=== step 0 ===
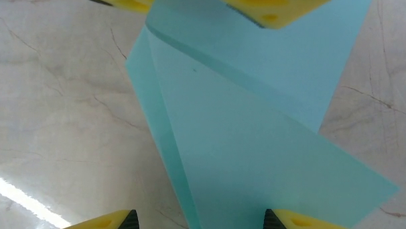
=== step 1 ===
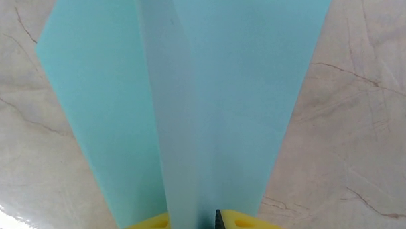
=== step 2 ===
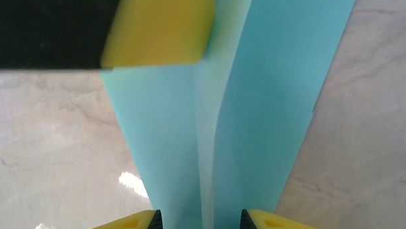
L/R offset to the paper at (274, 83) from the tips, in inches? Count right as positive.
1.0
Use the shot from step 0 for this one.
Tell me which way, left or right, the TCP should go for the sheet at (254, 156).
right
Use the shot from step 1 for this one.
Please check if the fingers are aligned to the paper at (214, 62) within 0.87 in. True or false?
False
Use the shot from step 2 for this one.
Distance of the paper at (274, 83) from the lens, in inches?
3.6
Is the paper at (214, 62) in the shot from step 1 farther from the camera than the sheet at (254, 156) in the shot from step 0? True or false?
False
